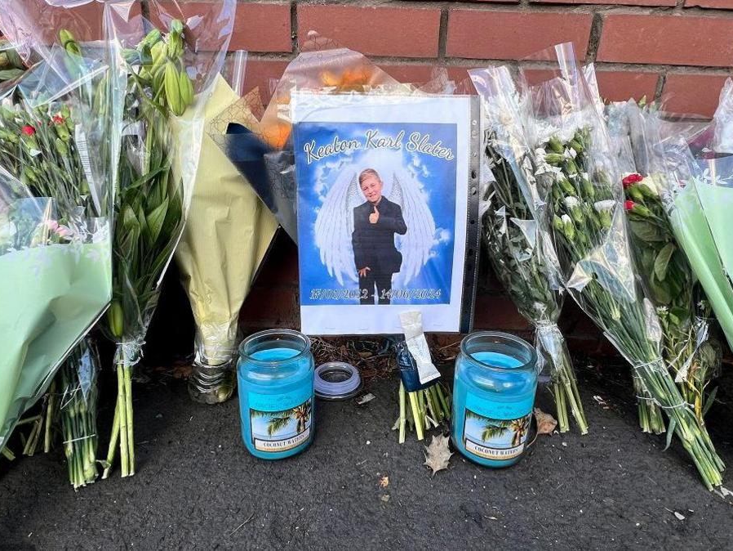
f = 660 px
What's the 3D distance the point at (x=314, y=257) to the glass candle jar at (x=494, y=397)? 268 mm.
Would you say the glass candle jar at (x=494, y=397) lies more than 500 mm from where the camera is? Answer yes or no. Yes.
Report the depth value at the red brick at (x=672, y=39). 938 mm.
Q: distance between the yellow paper wrapping at (x=221, y=242) and the red brick at (x=672, y=39)? 688 mm.
If you stretched a string from the point at (x=477, y=448) straight to the cellophane flower wrapping at (x=605, y=244), how long would it be? 287 mm.
Measure how far the point at (x=412, y=177) and the point at (x=271, y=60) are from each other. 307 mm.
